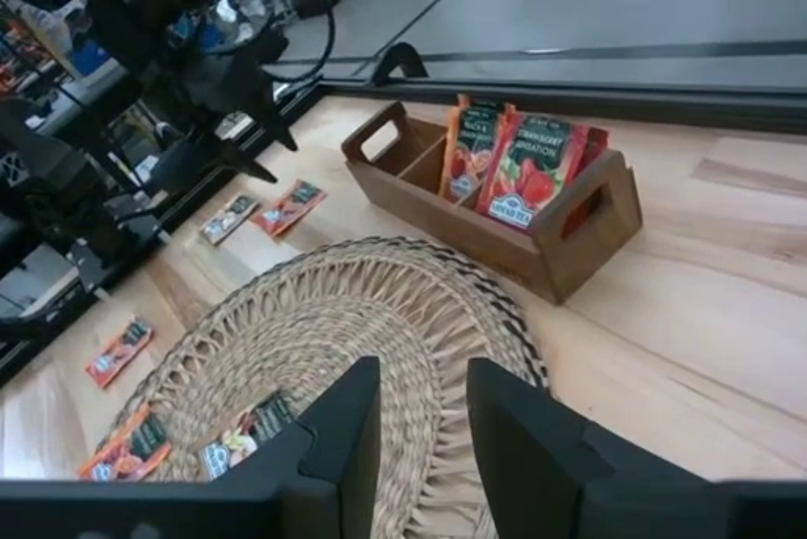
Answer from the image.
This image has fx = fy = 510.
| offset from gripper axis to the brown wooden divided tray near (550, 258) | Right by 8.8 cm, down by 3.2 cm. |
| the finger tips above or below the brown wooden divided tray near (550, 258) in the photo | Below. |
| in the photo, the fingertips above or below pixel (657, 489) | Above. |
